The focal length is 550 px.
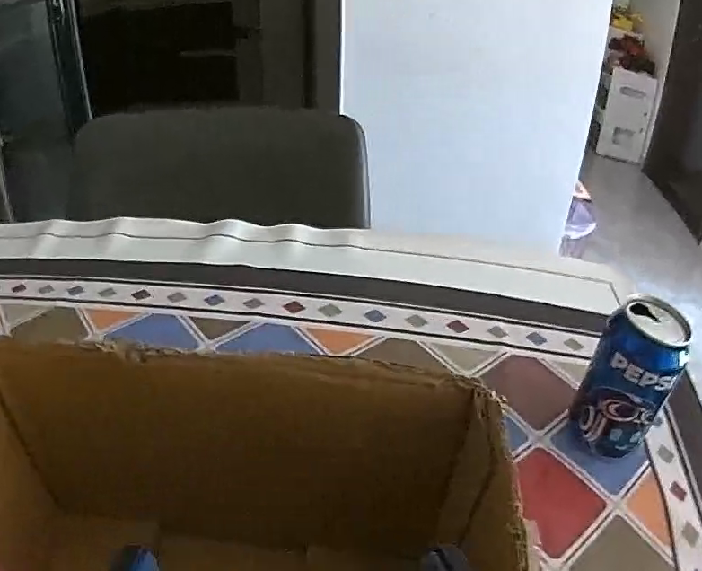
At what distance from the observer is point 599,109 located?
315.5cm

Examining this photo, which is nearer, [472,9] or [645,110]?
[472,9]

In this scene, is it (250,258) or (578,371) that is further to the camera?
(250,258)

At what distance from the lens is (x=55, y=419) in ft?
0.76

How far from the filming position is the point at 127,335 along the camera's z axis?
44.3 cm

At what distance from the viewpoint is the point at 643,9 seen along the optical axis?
2942 mm

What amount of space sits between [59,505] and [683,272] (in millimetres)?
2491

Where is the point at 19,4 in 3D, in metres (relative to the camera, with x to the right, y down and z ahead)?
(-0.890, -0.873, 1.238)

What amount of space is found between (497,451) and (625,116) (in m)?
3.48

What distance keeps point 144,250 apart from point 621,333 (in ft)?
1.50

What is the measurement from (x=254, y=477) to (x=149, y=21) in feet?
9.65

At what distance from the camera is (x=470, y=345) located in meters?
0.46

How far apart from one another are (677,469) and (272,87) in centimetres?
138.4

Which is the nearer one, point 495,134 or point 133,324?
point 133,324

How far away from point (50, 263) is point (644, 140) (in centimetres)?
345.4

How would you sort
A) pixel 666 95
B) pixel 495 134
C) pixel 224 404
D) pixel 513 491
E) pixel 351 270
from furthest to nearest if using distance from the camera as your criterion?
pixel 666 95, pixel 495 134, pixel 351 270, pixel 224 404, pixel 513 491

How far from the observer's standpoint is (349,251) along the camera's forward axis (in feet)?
1.87

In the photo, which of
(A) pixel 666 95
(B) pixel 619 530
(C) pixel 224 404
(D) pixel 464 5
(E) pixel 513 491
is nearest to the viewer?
(E) pixel 513 491

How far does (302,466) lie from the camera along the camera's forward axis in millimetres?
237

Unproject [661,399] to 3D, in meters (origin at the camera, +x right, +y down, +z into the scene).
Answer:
(0.210, 0.065, 0.324)

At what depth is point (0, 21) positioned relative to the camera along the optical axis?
1265mm

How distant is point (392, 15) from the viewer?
1136 mm

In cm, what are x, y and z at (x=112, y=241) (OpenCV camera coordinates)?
(-26.0, -5.8, 57.5)
